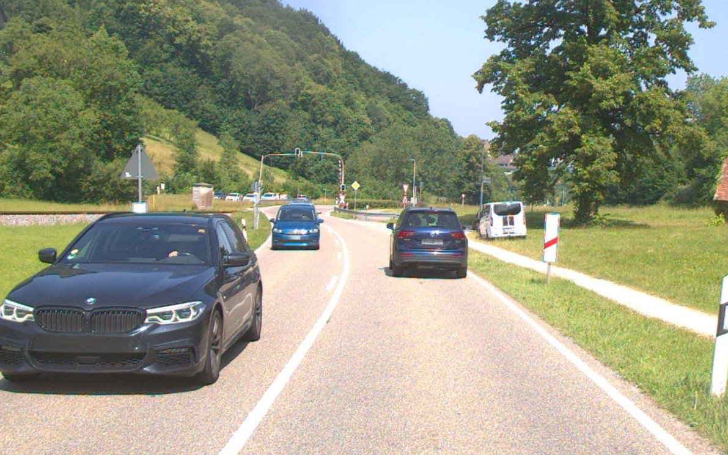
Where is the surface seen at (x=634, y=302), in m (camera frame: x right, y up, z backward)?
(5.22, -1.38, -18.72)

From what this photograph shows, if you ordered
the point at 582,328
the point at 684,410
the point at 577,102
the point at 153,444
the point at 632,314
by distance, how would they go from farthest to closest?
the point at 577,102 → the point at 632,314 → the point at 582,328 → the point at 684,410 → the point at 153,444

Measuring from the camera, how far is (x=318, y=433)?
7.10 m

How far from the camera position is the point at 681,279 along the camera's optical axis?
22.4 metres

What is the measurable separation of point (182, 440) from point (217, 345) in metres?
2.46

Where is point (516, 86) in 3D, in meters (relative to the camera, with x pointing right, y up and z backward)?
(9.50, 8.35, -60.79)

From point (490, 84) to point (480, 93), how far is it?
1639 mm

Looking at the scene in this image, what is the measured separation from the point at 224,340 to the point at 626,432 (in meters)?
4.00

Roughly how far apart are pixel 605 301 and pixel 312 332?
7.01 meters

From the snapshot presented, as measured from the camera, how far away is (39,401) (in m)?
8.19

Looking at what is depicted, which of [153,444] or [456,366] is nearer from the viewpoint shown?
[153,444]

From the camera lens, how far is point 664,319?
49.5 feet

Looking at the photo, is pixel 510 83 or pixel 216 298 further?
pixel 510 83

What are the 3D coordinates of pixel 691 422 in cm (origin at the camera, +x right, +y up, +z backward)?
(249, -142, -736)

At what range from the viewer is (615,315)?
15.3 meters

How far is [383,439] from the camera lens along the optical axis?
22.4 feet

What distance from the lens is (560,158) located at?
64.7 m

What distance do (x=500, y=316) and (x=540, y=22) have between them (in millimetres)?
54295

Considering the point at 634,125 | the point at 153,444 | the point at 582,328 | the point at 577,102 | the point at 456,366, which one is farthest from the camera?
the point at 634,125

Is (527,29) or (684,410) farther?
(527,29)

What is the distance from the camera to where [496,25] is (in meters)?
64.3

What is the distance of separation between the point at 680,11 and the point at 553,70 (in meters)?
8.89

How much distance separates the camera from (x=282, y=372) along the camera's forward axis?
9.78 metres
